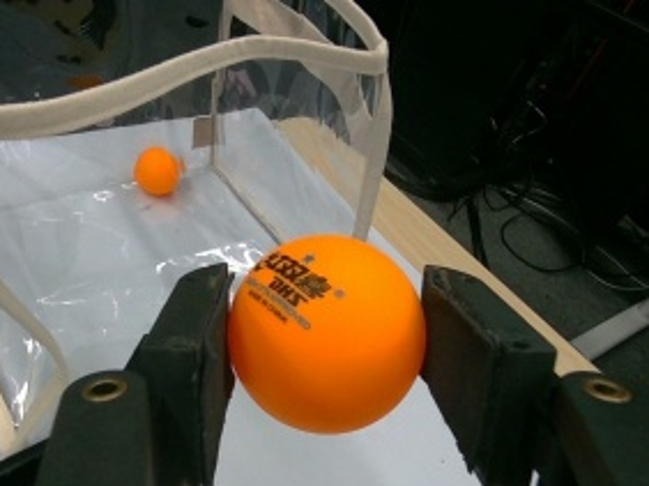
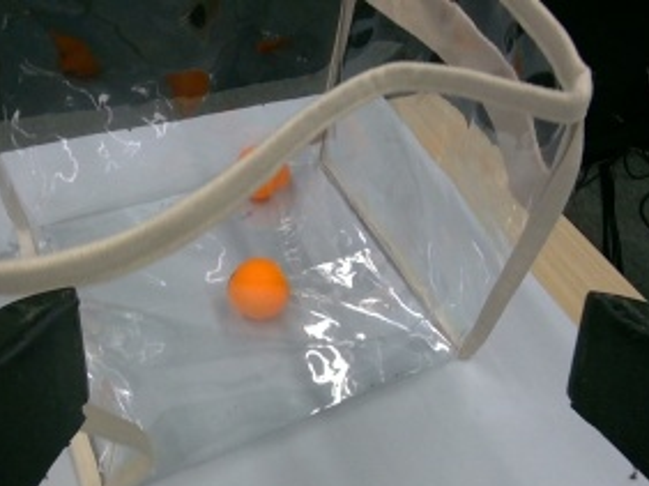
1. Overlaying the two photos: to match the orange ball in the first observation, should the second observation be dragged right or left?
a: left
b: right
a
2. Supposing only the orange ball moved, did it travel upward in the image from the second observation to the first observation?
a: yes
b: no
a
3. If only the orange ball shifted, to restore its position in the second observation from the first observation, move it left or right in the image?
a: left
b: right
b
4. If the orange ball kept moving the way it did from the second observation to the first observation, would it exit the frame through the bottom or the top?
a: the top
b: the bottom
a
